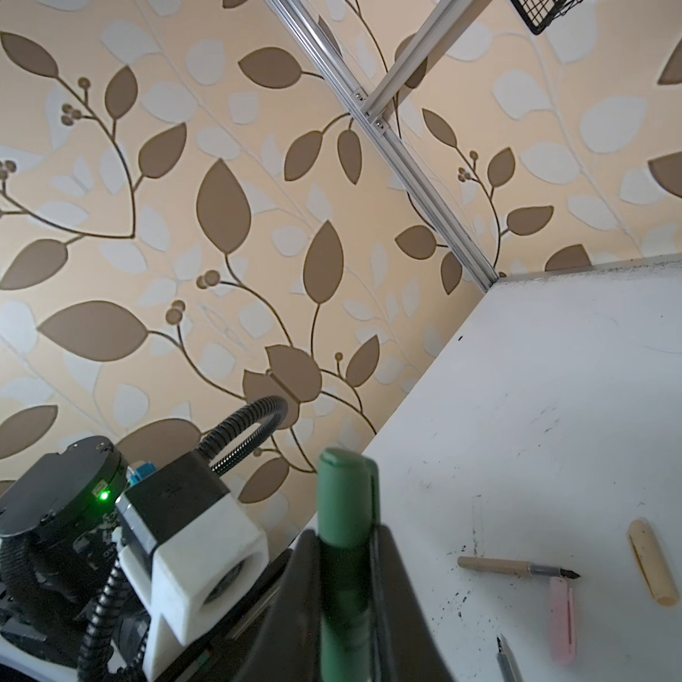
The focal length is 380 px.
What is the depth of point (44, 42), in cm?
59.8
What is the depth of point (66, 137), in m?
0.613
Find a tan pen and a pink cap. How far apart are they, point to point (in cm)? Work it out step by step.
Tan pen: pixel (525, 569), depth ~ 35.5 cm
Pink cap: pixel (563, 609), depth ~ 31.5 cm
Difference in the image plane ~ 1.5 cm
Depth difference = 35.5 - 31.5 = 4.0 cm
Straight-line distance = sqrt(difference in the image plane**2 + depth difference**2) = sqrt(1.5**2 + 4.0**2) = 4.3 cm
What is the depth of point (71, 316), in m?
0.624
